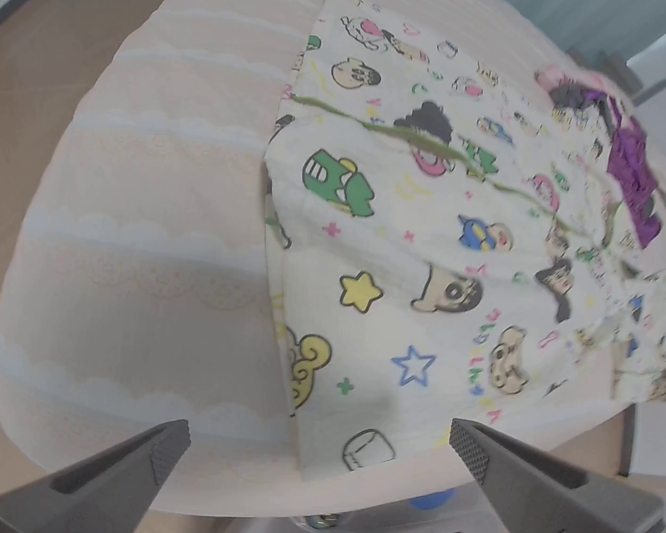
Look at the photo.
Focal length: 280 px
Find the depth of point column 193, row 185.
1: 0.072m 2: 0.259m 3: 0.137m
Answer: 3
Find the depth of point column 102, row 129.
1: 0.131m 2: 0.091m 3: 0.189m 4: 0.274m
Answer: 1
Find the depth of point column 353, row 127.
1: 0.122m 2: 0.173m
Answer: 2
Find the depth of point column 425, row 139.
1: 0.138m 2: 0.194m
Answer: 2
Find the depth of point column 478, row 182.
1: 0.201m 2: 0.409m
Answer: 1
